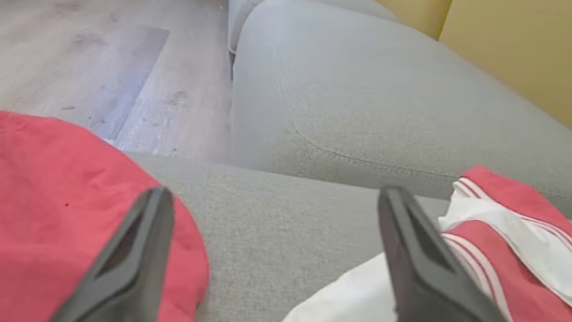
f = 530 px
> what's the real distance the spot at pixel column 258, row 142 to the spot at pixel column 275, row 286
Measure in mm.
Estimated: 445mm.
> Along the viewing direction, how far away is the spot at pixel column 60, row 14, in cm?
The spot at pixel column 60, row 14 sits about 209.8cm away.
